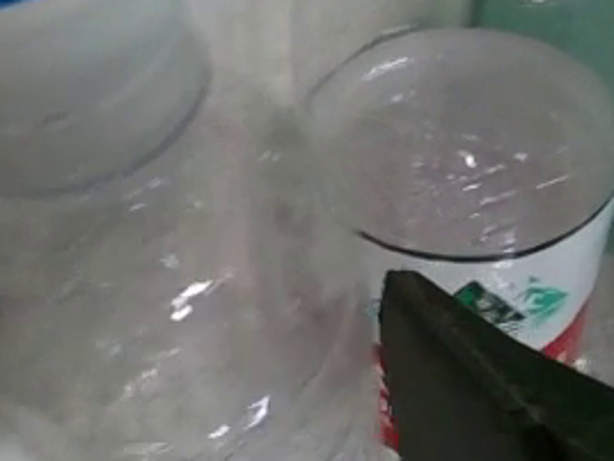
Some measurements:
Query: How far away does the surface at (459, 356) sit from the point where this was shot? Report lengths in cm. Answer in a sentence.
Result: The camera sees the surface at (459, 356) at a depth of 10.7 cm.
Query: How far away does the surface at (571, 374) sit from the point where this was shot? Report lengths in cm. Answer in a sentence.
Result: The camera sees the surface at (571, 374) at a depth of 10.2 cm.
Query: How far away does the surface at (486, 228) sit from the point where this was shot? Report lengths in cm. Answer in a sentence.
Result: The camera sees the surface at (486, 228) at a depth of 17.0 cm.
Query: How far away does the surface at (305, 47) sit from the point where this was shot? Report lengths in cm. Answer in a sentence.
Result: The camera sees the surface at (305, 47) at a depth of 18.4 cm.
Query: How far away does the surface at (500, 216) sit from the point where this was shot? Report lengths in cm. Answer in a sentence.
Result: The camera sees the surface at (500, 216) at a depth of 17.0 cm.
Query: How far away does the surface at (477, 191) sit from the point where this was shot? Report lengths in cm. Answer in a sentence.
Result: The camera sees the surface at (477, 191) at a depth of 17.0 cm.
